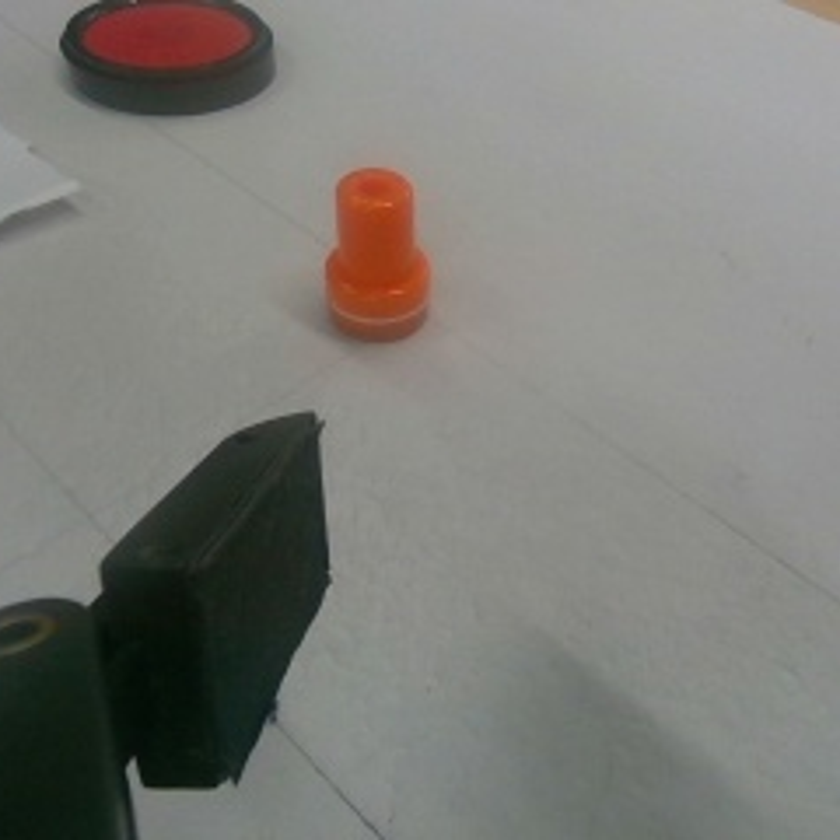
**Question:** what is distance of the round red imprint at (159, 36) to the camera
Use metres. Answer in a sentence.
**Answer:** The camera sees the round red imprint at (159, 36) at a depth of 0.263 metres.

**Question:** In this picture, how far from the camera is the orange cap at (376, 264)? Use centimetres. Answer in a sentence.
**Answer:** Measured from the camera, the orange cap at (376, 264) is 17.8 centimetres away.

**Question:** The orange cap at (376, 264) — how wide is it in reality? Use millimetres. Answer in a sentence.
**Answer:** The real width of the orange cap at (376, 264) is roughly 21 millimetres.

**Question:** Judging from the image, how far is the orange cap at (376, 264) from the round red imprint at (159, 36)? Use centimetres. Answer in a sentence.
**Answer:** The estimated distance from the round red imprint at (159, 36) to the orange cap at (376, 264) is 15.8 centimetres.

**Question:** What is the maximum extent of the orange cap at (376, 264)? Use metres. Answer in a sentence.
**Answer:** From one end to the other, the orange cap at (376, 264) is roughly 0.039 metres.

